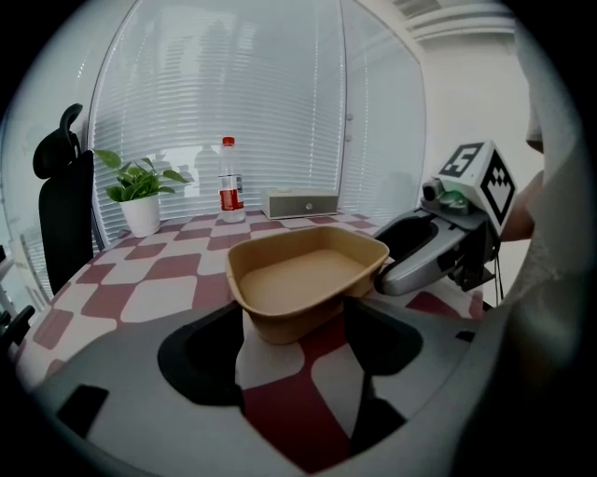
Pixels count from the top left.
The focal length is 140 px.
> depth of the spot at pixel (342,134)
(in centimeters) Number only.
57.3
> What is the distance between the spot at pixel (326,327) and the spot at pixel (342,134), measured point to point? (in centimeters) Number only.
76.0
> The spot at pixel (195,329) from the spot at pixel (298,217), distance? (in centimeters) Number only.
39.7
> Quick one: depth of the spot at pixel (195,329)? (in centimeters) Number only.
4.2
> how far the spot at pixel (261,308) from the spot at pixel (191,281)
(in centimeters) Number only.
10.8
> Can you tell how far the spot at pixel (191,281) is from the camera? (in centimeters) Number only.
14.4
> So is the spot at pixel (298,217) further from the camera than 100 centimeters, would you say?
No
> How far off is the spot at pixel (326,327) from whoever took this picture? (in centimeters) Number only.
10.8
